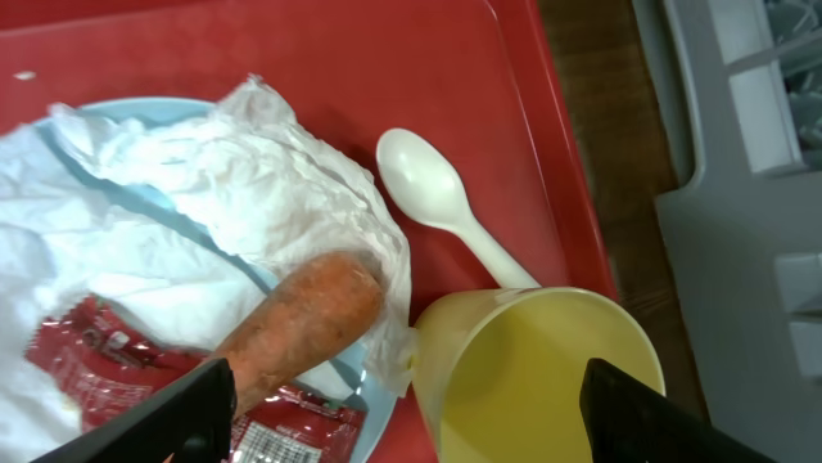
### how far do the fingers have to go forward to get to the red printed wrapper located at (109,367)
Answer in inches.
1.8in.

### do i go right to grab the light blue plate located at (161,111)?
No.

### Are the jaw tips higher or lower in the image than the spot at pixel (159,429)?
Higher.

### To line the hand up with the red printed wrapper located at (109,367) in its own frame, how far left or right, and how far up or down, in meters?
Left 0.113m and down 0.041m.

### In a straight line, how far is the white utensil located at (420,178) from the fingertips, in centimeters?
11.2cm.

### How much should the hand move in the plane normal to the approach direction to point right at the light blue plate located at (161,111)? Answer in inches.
Left 3.8in and up 1.7in.

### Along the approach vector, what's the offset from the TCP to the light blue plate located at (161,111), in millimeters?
93mm.

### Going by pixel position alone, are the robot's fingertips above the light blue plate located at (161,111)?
No.

